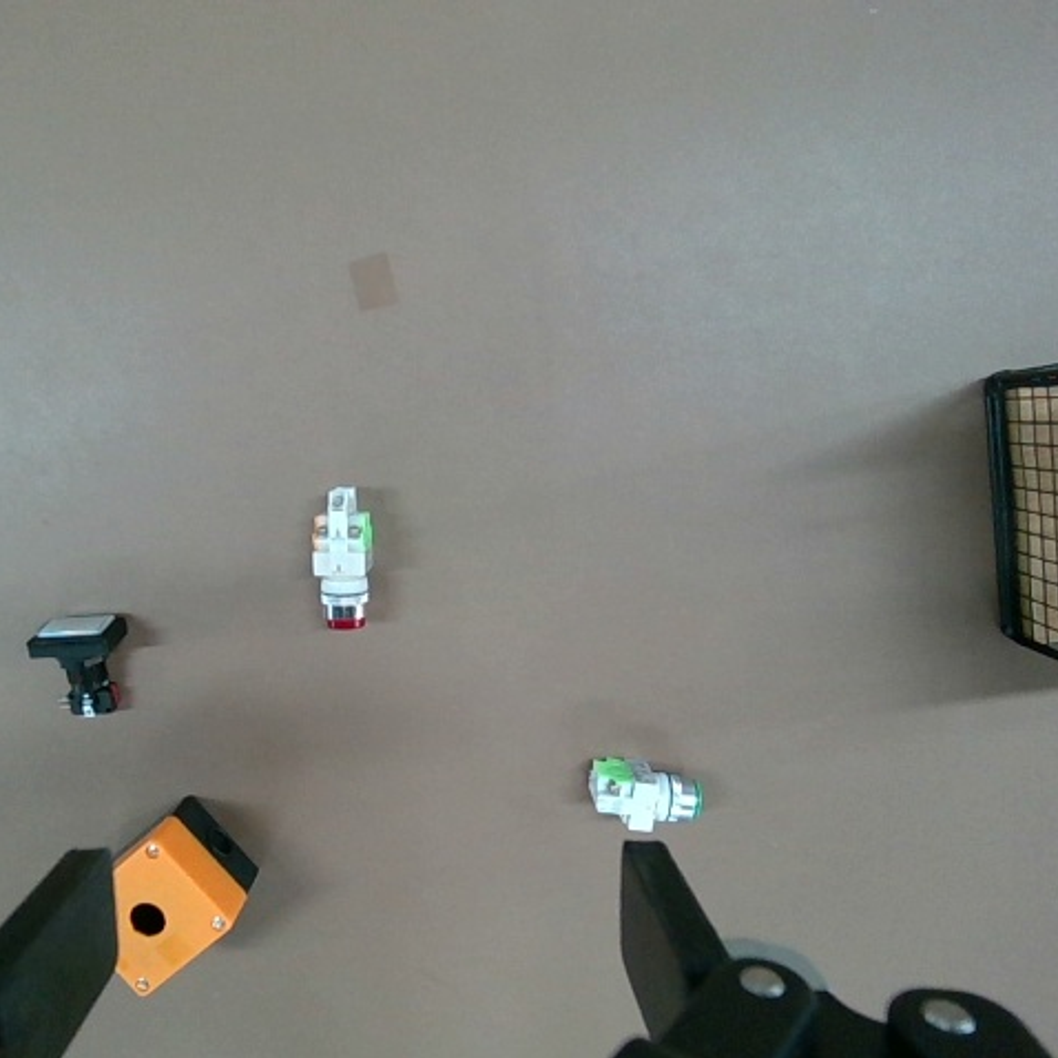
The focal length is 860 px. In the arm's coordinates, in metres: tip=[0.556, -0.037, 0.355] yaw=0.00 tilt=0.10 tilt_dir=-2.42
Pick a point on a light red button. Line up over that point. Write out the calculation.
Light red button: at (344, 565)
Going straight down, the gripper lands at: (456, 550)
Offset right in the picture ≈ -0.062 m
Offset up in the picture ≈ -0.001 m
Picture right, in the arm's axes = (cos(yaw), sin(yaw)) = (cos(0.00), sin(0.00)) = (1.000, 0.000)
Picture up, in the arm's axes = (-sin(yaw), cos(yaw)) = (0.000, 1.000)
Move = offset right × picture right + offset up × picture up = -0.062 × (1.000, 0.000) + (-0.001) × (0.000, 1.000) = (-0.062, -0.001) m
Target = tip + move = (0.556, -0.037) + (-0.062, -0.001) = (0.494, -0.038) m
Distance to move = √((-0.062)² + (-0.001)²) = 0.062 m
Lined up before moving (within 0.02 m)? 0.062 ≥ 0.02, so no
